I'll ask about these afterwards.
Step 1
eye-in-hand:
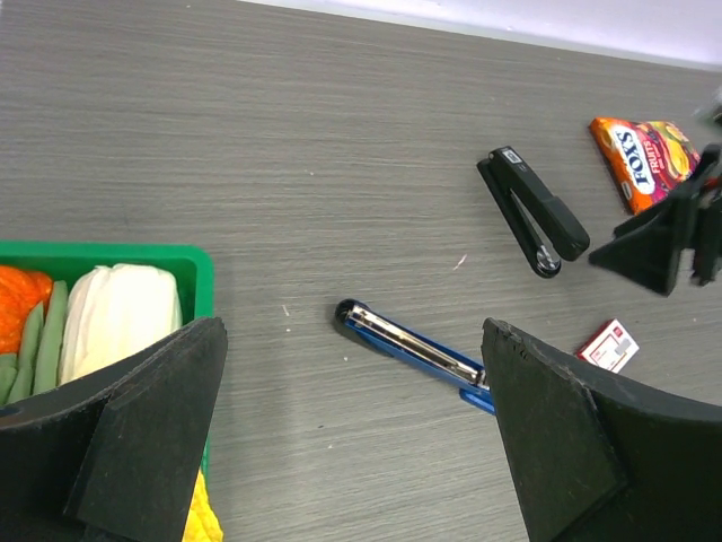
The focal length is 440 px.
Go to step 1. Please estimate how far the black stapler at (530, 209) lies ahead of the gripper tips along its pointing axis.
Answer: Looks like 26.4 centimetres.
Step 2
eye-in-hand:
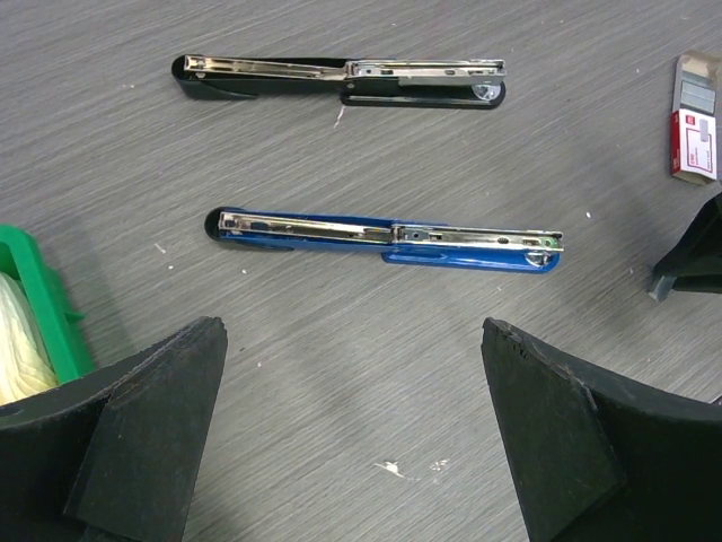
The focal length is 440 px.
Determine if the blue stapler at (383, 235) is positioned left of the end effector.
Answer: No.
